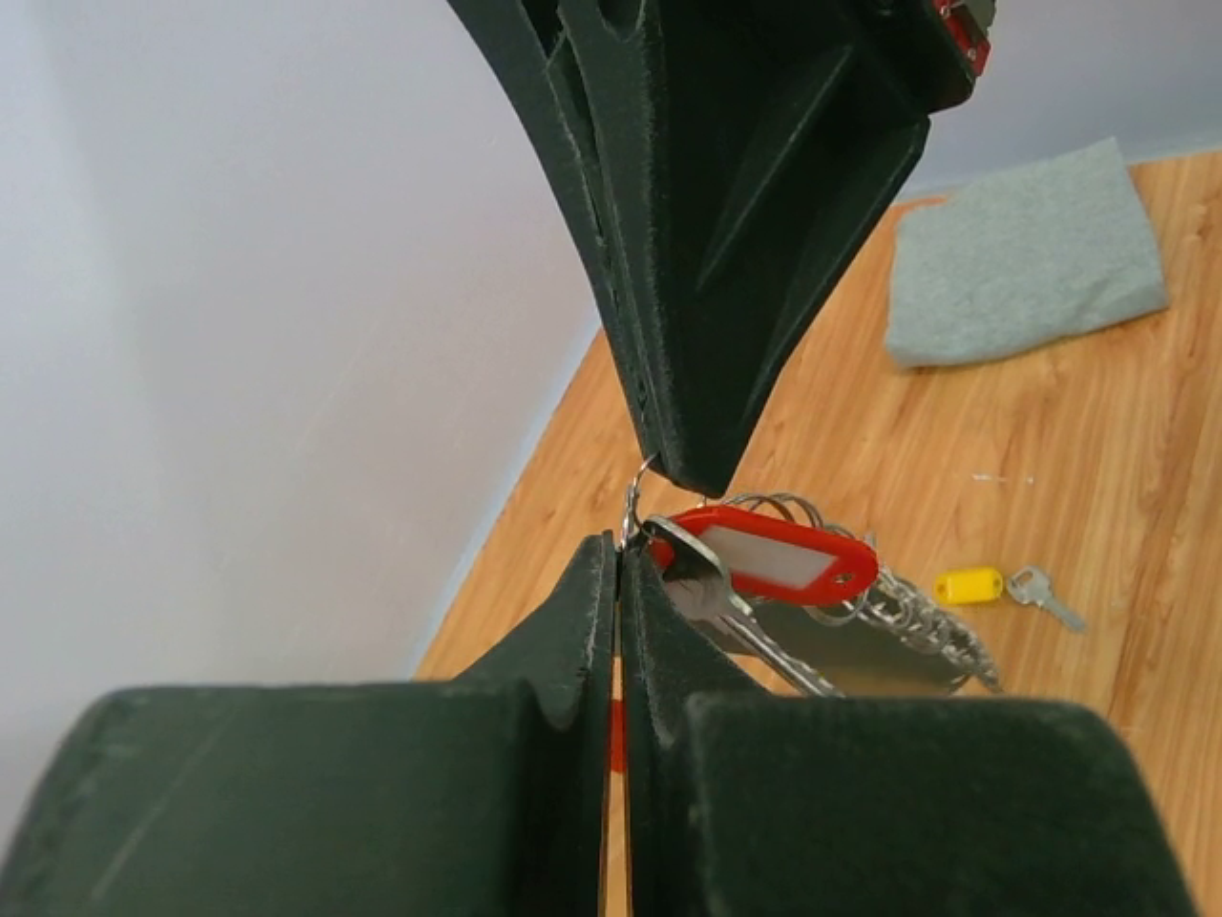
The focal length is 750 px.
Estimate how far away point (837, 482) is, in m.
0.609
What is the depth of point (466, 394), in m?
0.856
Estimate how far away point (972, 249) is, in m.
0.615
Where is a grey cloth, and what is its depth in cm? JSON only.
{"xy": [1041, 253], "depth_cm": 57.1}
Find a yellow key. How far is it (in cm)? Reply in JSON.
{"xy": [961, 587], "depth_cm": 49.1}
